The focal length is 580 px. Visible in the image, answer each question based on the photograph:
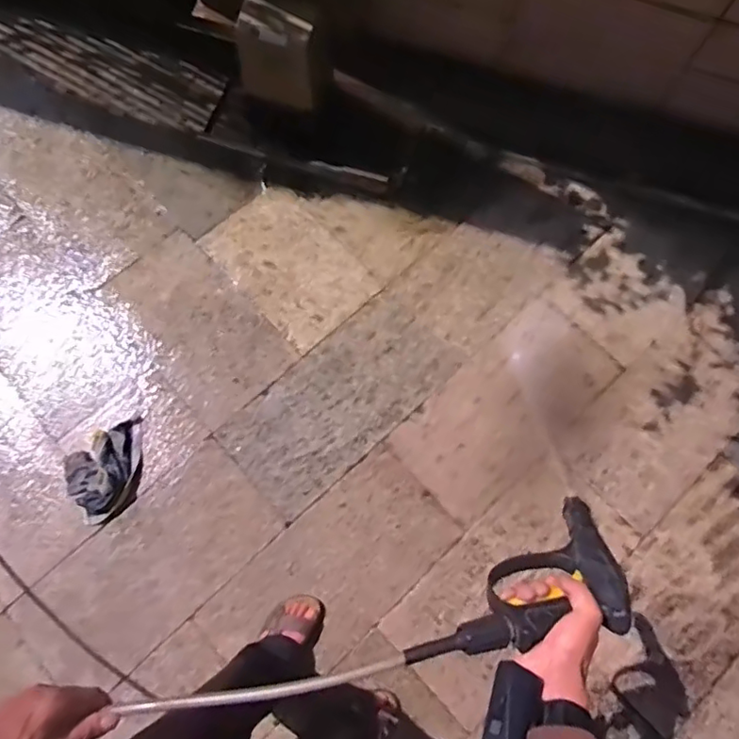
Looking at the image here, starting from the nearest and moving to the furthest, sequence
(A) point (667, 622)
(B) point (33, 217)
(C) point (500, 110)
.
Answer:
(A) point (667, 622)
(B) point (33, 217)
(C) point (500, 110)

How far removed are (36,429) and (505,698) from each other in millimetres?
1382

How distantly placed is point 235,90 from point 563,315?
3.911ft

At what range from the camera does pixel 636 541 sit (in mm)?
1406

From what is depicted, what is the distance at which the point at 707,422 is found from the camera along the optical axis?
4.911 ft

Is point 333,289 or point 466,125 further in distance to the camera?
point 466,125

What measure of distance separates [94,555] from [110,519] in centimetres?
8.9

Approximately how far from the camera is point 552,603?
1.965 feet

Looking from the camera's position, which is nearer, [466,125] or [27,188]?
[27,188]

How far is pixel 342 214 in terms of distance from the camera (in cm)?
171.1

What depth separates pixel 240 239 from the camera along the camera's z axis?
165.0 cm

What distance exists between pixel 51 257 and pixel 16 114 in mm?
523

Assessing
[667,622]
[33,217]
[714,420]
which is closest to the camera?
[667,622]

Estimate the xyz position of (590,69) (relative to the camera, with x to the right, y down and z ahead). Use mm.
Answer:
(656, -891, 1722)

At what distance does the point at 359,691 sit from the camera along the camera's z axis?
4.282 feet

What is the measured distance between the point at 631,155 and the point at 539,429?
96.2 centimetres

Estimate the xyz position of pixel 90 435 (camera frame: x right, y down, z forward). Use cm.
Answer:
(-70.7, 16.6, 146.7)

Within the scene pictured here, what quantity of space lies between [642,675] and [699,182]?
4.559 ft

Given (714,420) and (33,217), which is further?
(33,217)

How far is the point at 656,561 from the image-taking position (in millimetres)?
1383

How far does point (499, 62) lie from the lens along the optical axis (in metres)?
1.782

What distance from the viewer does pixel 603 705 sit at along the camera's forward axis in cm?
131.5

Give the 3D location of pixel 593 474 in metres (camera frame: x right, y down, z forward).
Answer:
(0.565, 0.265, 1.464)
